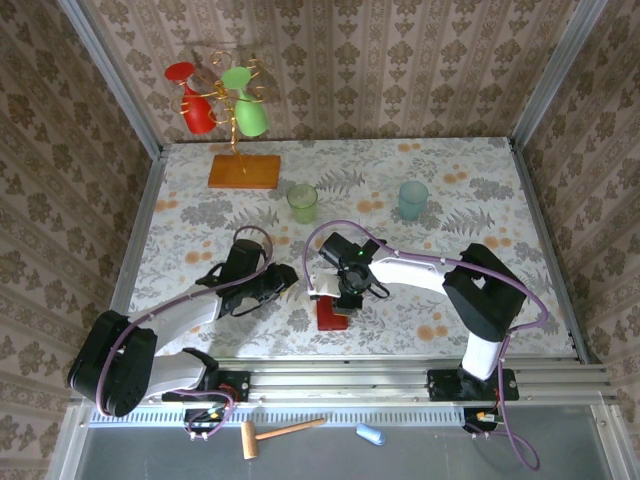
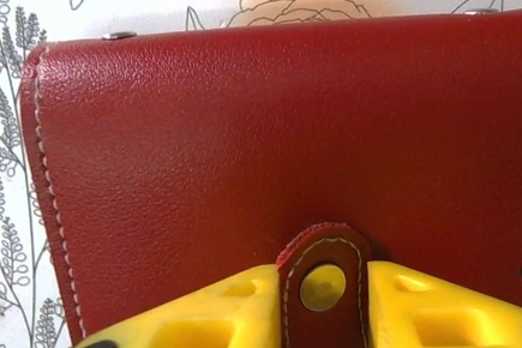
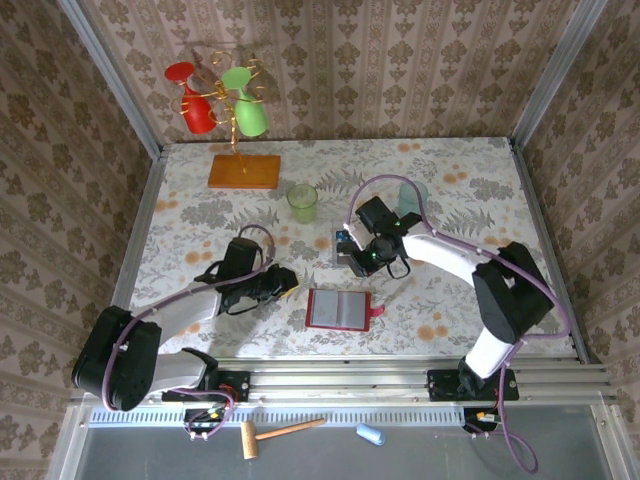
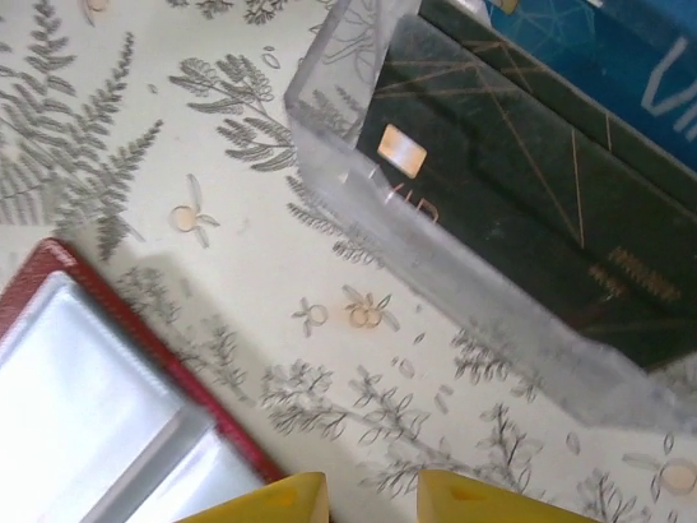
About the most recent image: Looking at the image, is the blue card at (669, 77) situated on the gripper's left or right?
right
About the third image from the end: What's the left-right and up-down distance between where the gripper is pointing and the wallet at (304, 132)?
left 0.4 cm / up 3.2 cm
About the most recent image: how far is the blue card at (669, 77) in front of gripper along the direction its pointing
2.5 cm
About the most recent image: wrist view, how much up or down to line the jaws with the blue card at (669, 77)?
up 7.2 cm
